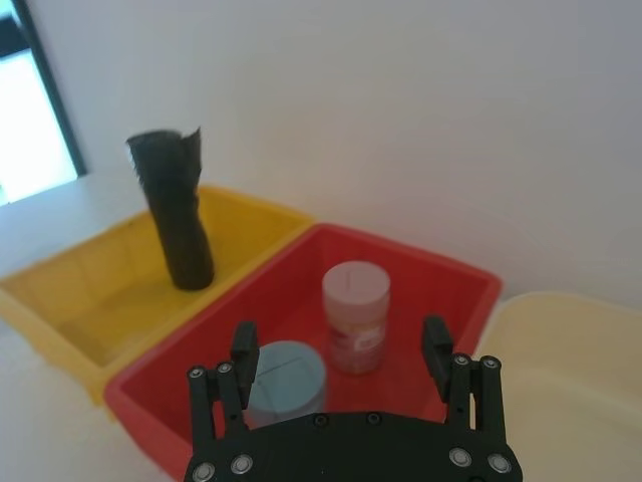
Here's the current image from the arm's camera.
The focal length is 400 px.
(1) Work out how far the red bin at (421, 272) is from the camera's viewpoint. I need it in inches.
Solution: 13.6in
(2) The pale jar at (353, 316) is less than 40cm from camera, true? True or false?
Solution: True
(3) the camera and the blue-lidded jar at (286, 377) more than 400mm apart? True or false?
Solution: False
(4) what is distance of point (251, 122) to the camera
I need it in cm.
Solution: 48.3cm
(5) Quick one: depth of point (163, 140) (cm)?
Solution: 33.3cm
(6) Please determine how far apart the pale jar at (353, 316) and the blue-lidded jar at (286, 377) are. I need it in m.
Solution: 0.077m
